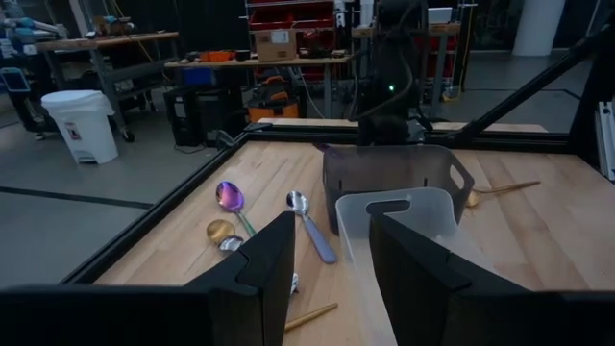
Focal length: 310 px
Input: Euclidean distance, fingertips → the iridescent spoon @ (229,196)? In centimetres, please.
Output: Measured from the fingertips, the iridescent spoon @ (229,196) is 42.3 centimeters away.
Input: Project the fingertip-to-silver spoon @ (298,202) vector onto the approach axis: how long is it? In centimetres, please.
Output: Moving straight along its axis, the tool tip reaches the level of the silver spoon @ (298,202) after 35.7 centimeters.
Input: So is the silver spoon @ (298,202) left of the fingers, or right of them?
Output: In this image, the silver spoon @ (298,202) sits on the gripper's left.
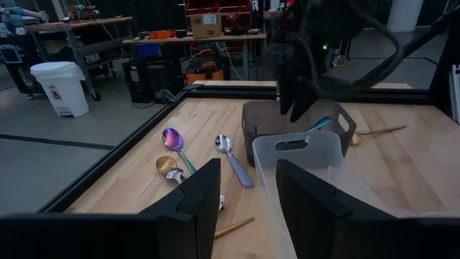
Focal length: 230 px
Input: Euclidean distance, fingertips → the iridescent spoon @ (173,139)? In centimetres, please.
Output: Measured from the fingertips, the iridescent spoon @ (173,139) is 42.0 centimeters away.
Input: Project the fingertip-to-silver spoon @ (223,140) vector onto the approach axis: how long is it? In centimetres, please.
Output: Moving straight along its axis, the tool tip reaches the level of the silver spoon @ (223,140) after 36.8 centimeters.
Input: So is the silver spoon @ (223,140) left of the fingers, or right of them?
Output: In this image, the silver spoon @ (223,140) sits on the gripper's left.
